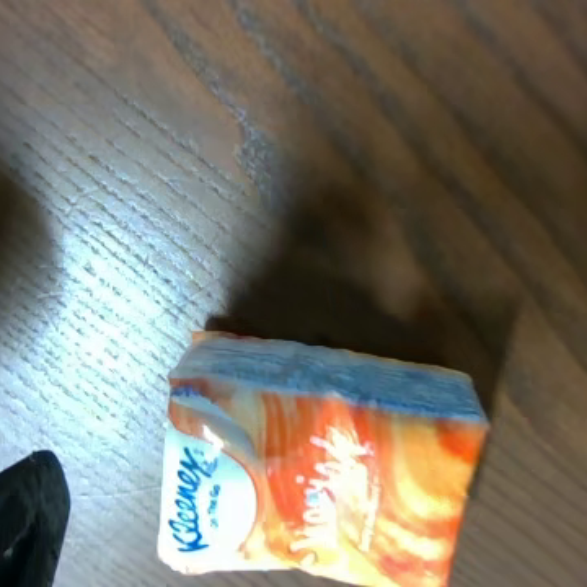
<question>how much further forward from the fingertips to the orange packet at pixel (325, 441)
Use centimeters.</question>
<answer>2.0 centimeters</answer>
